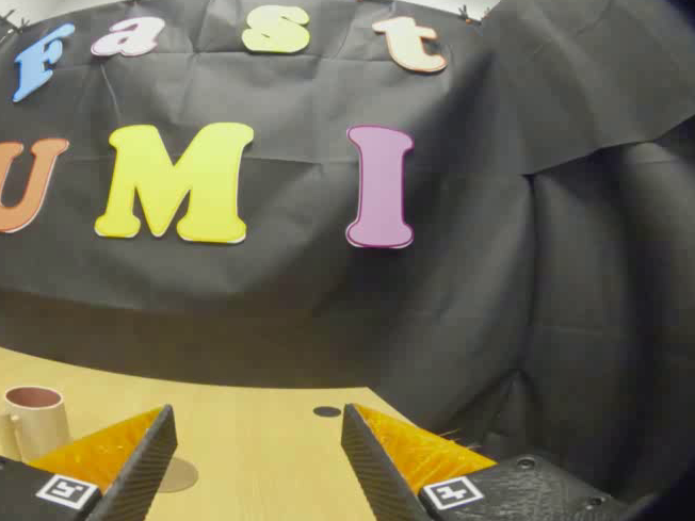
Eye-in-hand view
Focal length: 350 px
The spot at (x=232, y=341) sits 64.4 cm from the camera.
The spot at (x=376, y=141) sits 72.2 cm from the camera.
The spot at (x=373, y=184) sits 70.8 cm from the camera.
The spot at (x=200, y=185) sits 67.3 cm from the camera.
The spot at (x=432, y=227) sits 74.3 cm from the camera.
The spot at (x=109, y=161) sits 63.7 cm from the camera.
